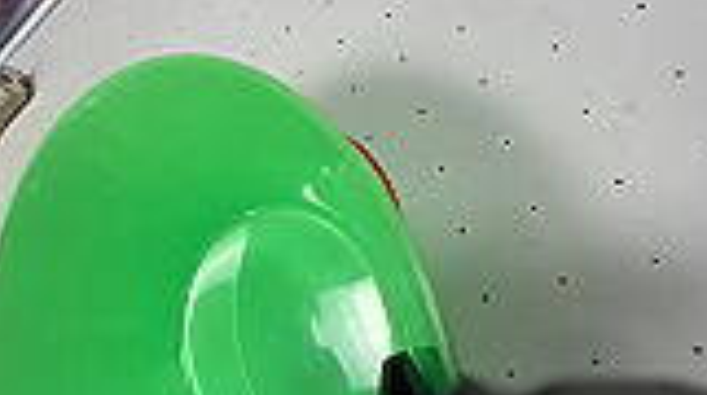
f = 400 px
Input: Please tell me the depth of the surface at (252, 199) as seen from the camera. Report lengths in centimeters. Leave out the unit.
Output: 16.7
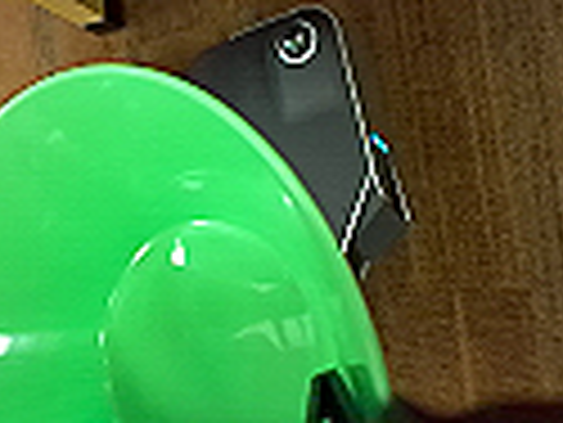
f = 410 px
Input: Please tell me the depth of the surface at (340, 240) as seen from the camera. Report lengths in centimeters. Leave out the unit.
Output: 48.5
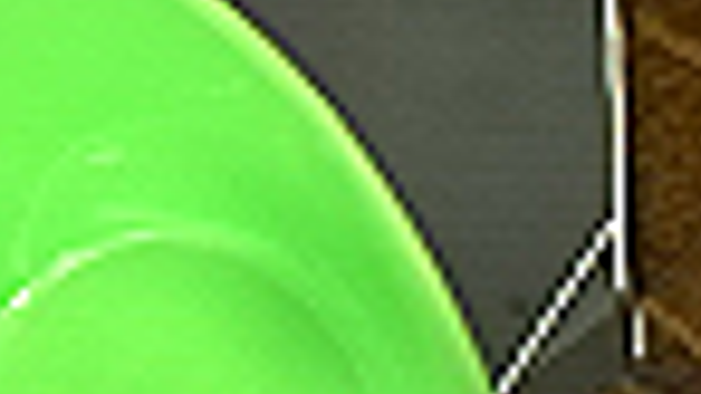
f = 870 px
Input: Please tell me the depth of the surface at (72, 379) as seen from the camera. Report lengths in centimeters. Leave out the unit.
Output: 17.3
